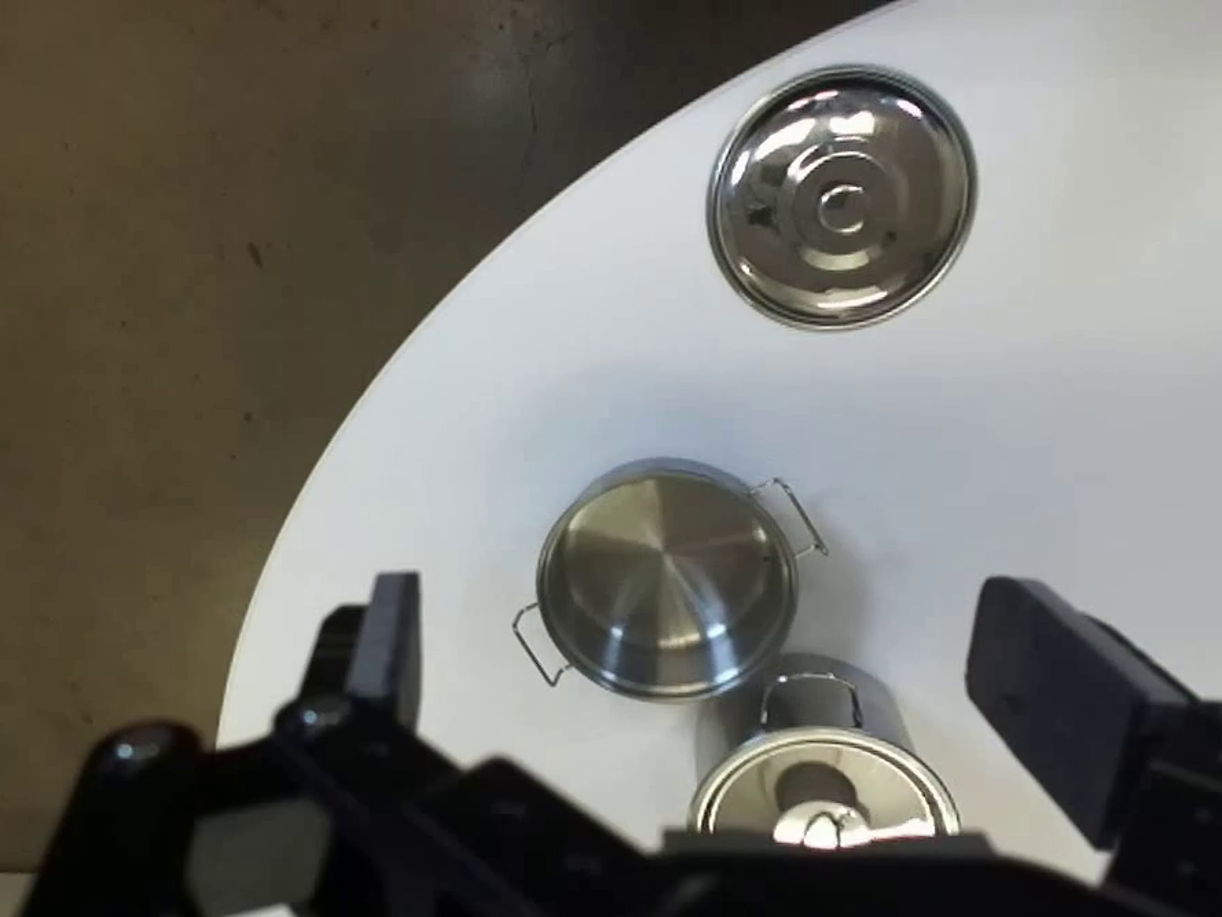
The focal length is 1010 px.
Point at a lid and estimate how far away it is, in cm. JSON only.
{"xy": [840, 187], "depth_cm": 36.1}
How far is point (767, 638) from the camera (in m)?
0.383
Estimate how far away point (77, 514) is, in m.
1.362
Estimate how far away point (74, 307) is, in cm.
125.0
